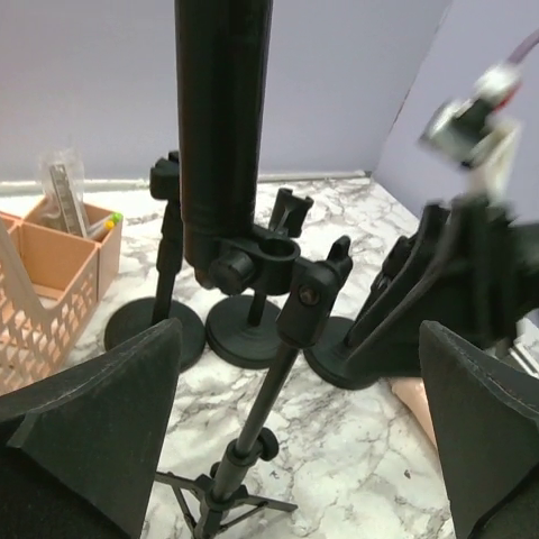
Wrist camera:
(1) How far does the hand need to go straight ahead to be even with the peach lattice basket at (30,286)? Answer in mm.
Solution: Estimated 119 millimeters.
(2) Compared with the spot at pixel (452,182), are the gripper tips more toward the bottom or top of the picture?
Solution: The gripper tips are nearer the bottom of the picture than the spot at pixel (452,182).
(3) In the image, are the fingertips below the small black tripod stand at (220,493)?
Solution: No.
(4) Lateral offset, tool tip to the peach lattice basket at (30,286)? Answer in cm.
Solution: That's 20.7 centimeters to the left.
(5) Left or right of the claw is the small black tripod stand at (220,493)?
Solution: Left, as far as I can tell.
